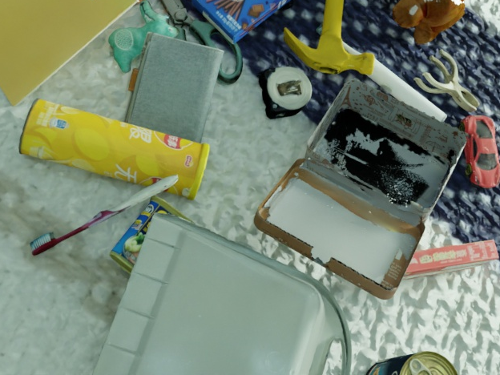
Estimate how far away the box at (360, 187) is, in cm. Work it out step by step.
Edge pixels: (409, 105), (321, 264)
Actual span across the line of sight ≈ 22.2 cm
Span in the image = √((409 - 321)² + (264 - 105)²) = 182 px
Focal length ≈ 740 px
Distance from the camera = focal length · actual span / span in the image = 740 · 22.2 / 182 = 90.3 cm
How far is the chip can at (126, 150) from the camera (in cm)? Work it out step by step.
Edge pixels: (25, 125), (204, 173)
Actual span across the line of sight ≈ 22.1 cm
Span in the image = √((204 - 25)² + (173 - 125)²) = 185 px
Distance from the camera = focal length · actual span / span in the image = 740 · 22.1 / 185 = 88.4 cm
